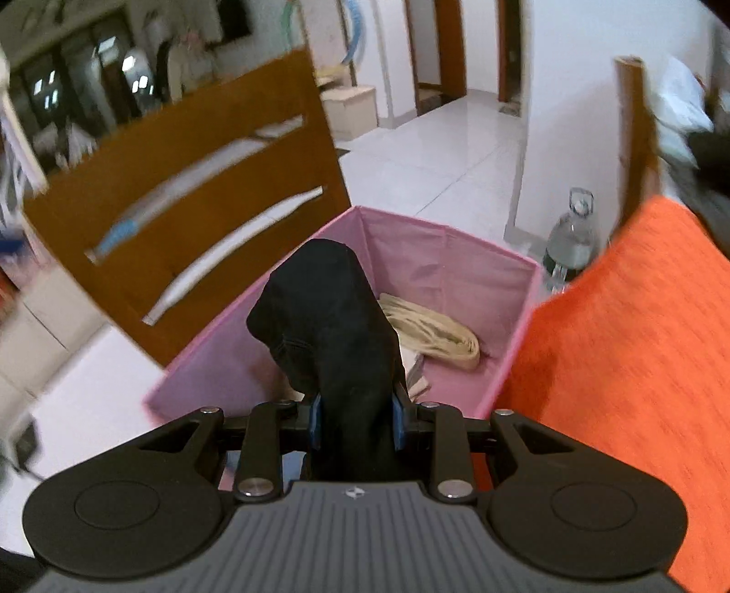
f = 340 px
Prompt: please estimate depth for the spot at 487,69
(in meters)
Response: 2.640m

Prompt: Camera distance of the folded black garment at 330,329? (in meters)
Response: 0.124m

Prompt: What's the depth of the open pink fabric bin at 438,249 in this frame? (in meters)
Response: 0.427m

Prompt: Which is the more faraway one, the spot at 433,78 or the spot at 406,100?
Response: The spot at 433,78

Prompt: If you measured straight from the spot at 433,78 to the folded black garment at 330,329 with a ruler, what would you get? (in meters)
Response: 4.019m

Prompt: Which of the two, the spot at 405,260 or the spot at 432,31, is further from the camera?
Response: The spot at 432,31

